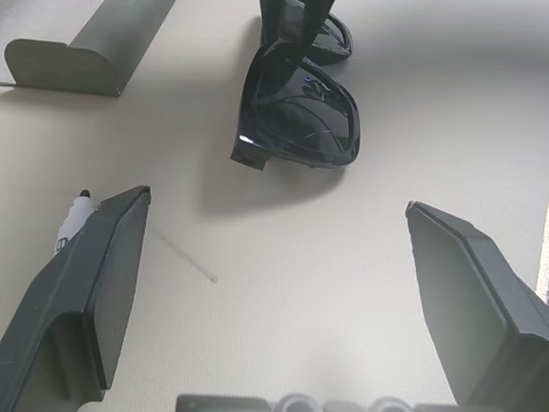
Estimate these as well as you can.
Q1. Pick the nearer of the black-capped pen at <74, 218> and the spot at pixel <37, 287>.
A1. The spot at pixel <37, 287>

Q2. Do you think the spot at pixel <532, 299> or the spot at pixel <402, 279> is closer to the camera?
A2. The spot at pixel <532, 299>

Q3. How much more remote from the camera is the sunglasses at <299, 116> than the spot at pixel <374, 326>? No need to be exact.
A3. About 4 centimeters

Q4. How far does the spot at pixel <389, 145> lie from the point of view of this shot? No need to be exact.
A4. About 20 centimeters

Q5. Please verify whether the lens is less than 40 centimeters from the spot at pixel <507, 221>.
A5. Yep

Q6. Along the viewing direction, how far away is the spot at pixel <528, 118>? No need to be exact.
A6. About 21 centimeters

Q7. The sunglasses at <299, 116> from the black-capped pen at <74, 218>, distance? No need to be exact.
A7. About 9 centimeters

